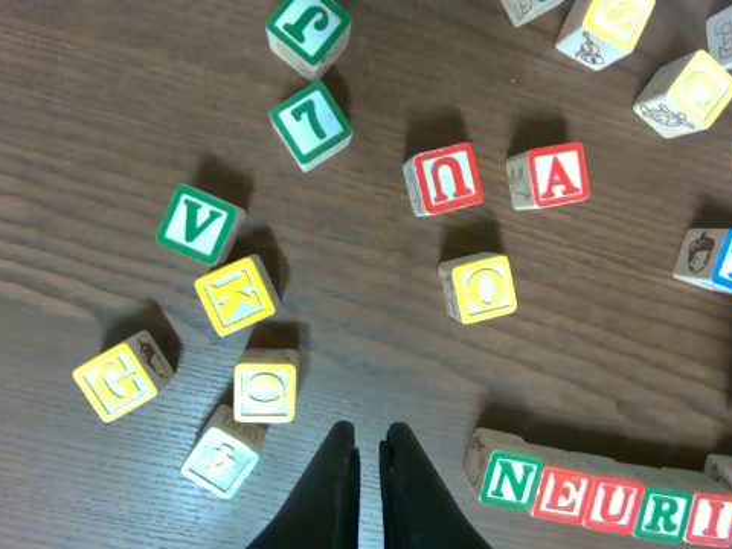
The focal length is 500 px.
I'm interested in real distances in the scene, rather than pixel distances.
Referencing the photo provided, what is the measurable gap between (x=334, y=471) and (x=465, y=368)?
0.726 ft

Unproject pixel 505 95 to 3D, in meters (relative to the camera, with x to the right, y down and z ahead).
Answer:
(0.076, -0.098, 0.271)

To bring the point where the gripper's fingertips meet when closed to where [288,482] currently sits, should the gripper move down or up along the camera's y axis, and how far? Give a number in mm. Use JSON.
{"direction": "down", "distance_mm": 84}

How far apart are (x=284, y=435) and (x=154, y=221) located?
0.444ft

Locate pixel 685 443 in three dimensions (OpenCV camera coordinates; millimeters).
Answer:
(197, 104, 302)

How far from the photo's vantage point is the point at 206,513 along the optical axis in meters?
0.28

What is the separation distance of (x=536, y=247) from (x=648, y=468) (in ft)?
0.49

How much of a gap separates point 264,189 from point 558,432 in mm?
220

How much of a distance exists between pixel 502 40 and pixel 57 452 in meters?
0.33

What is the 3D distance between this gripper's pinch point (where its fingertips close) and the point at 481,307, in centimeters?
16.6

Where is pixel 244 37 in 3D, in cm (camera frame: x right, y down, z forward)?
(-6.3, -12.3, 25.5)

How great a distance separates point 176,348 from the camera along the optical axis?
0.27 meters

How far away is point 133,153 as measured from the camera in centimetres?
25.5

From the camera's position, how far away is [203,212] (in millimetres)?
232

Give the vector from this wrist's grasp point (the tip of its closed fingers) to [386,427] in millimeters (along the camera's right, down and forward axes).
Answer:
(13, 53, 187)

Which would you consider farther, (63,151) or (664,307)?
(664,307)

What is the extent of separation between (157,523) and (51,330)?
0.399ft

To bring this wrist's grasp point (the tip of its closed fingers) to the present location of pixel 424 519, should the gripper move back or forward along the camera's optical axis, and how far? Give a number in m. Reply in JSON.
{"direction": "back", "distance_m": 0.036}

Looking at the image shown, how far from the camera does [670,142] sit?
0.28 m

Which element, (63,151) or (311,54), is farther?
(63,151)

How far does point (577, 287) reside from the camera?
11.24 inches

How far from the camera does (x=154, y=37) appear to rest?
251 millimetres

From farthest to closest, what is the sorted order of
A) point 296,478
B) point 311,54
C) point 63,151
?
1. point 296,478
2. point 63,151
3. point 311,54

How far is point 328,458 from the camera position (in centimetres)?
7.7

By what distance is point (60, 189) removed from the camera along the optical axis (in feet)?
0.83

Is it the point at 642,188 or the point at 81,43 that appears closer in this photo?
the point at 81,43

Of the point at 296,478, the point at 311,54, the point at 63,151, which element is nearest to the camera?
the point at 311,54
